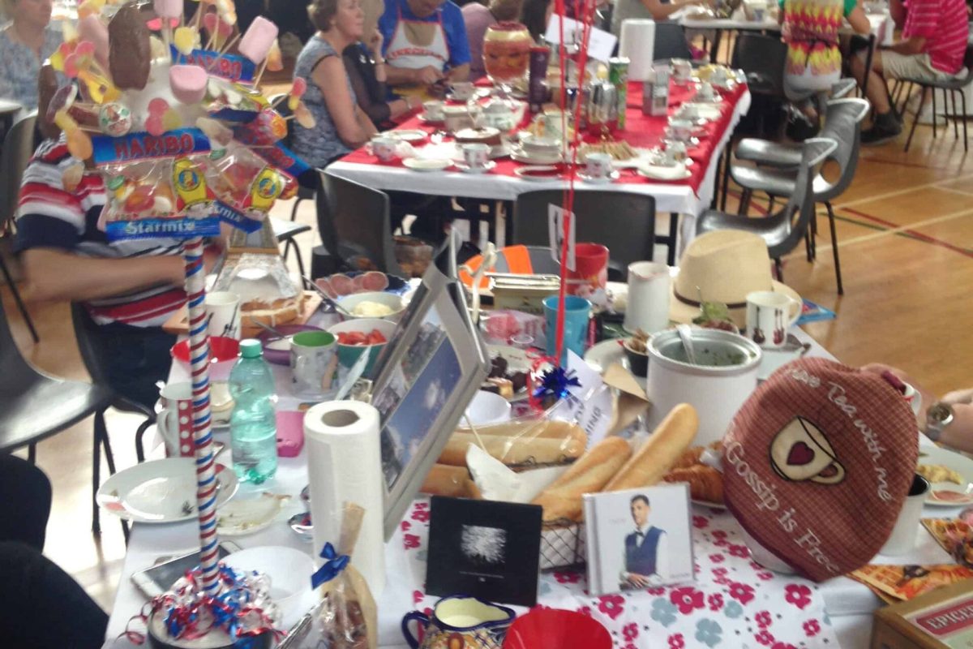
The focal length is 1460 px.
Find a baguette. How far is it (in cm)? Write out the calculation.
Position in the image: (516, 447)
Edges: (443, 450), (585, 444)
Span in pixels = sqrt((585 - 443)**2 + (450 - 444)**2) = 142 px
Real span ~ 20.7 cm
Distance = focal length * real span / span in pixels = 1460 * 20.7 / 142 = 212.8 cm
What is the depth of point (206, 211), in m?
1.83
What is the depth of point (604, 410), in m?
2.32
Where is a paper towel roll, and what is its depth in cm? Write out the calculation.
Position in the image: (347, 481)
Edges: (334, 401), (375, 595)
Span in pixels = sqrt((375 - 334)**2 + (595 - 401)**2) = 198 px
Real span ~ 25.7 cm
Distance = focal length * real span / span in pixels = 1460 * 25.7 / 198 = 189.5 cm
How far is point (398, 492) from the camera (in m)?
1.99
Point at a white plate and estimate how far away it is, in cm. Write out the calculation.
Position in the image: (160, 491)
Edges: (96, 498), (237, 482)
Span in pixels = sqrt((237 - 96)**2 + (498 - 482)**2) = 142 px
Real span ~ 20.9 cm
Distance = focal length * real span / span in pixels = 1460 * 20.9 / 142 = 214.9 cm
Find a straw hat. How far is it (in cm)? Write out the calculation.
Position in the image: (723, 274)
Edges: (672, 293), (769, 258)
Span in pixels = sqrt((769 - 672)**2 + (293 - 258)**2) = 103 px
Real span ~ 18.7 cm
Distance = focal length * real span / span in pixels = 1460 * 18.7 / 103 = 265.1 cm
